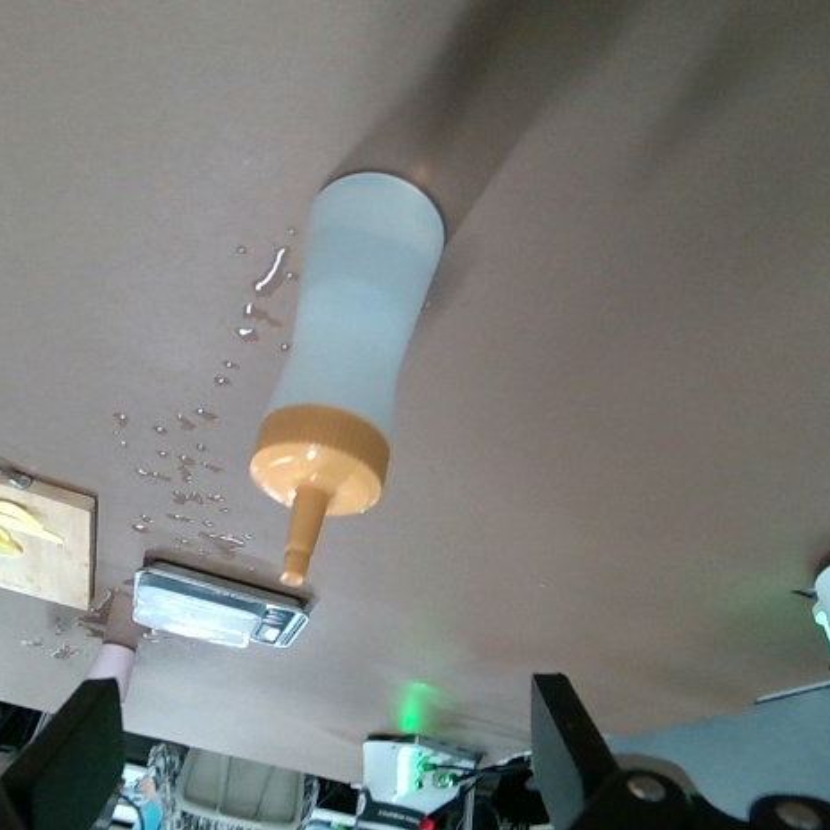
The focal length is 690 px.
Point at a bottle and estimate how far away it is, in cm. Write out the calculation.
Position in the image: (376, 237)
Endpoints: (287, 366), (393, 393)
Size in pixels = sqrt((393 - 287)^2 + (393 - 366)^2) = 109 px
True size ≈ 4.5 cm
Distance from the camera = focal length * true size / size in pixels = 690 * 4.5 / 109 = 28.5 cm
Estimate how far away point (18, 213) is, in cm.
39.4
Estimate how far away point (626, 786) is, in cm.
10.4
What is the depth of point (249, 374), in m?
0.483
